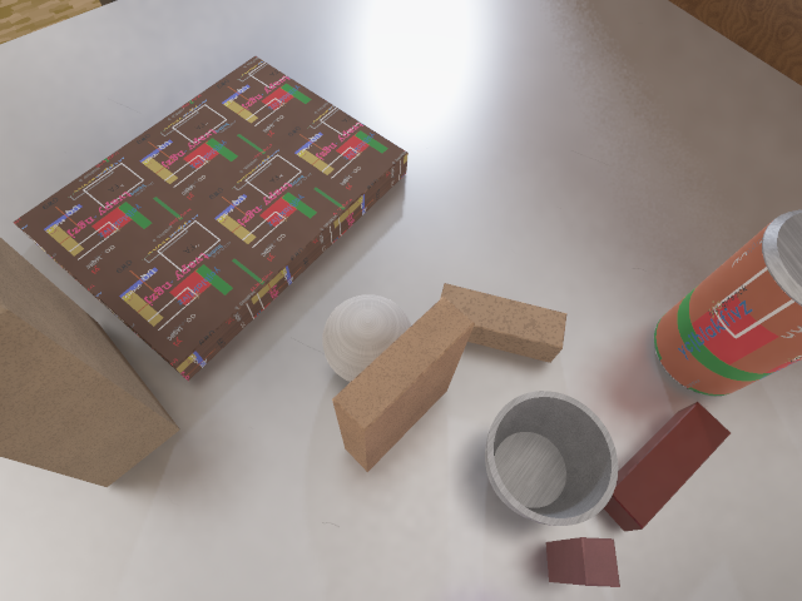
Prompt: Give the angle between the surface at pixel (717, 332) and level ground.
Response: 90 degrees

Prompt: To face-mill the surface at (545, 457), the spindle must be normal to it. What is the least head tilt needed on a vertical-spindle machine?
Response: 0 degrees

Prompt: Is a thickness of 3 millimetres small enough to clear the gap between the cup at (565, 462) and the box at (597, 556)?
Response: yes

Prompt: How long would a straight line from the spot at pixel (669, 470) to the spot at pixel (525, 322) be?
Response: 118 millimetres

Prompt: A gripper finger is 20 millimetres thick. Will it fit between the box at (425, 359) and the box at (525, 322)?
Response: yes

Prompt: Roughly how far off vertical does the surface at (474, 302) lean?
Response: 90 degrees

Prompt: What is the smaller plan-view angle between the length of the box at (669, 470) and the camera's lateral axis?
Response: 39 degrees

